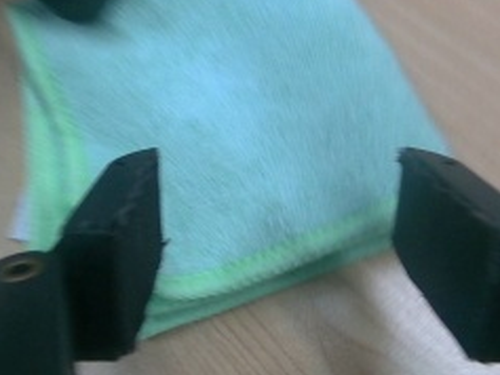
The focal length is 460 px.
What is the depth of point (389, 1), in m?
0.182
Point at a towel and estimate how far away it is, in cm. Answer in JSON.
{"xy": [233, 70], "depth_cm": 17.5}
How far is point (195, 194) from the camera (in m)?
0.152
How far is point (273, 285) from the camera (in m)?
0.136
